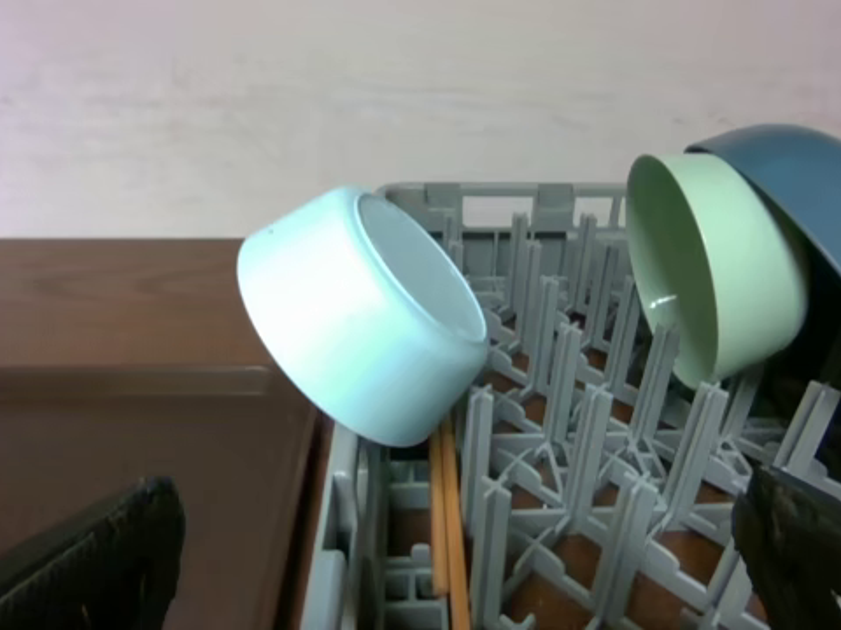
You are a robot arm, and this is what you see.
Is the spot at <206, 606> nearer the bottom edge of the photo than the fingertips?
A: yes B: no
A
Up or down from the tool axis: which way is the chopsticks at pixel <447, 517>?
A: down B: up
A
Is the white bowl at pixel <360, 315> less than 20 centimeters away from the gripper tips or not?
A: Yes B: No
A
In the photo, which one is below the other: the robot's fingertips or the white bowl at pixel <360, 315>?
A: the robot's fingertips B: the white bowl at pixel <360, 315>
A
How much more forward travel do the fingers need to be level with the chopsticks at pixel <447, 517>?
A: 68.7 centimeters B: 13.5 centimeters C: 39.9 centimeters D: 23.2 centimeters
B
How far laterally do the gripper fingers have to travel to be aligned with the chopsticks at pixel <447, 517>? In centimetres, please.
left 0.2 centimeters
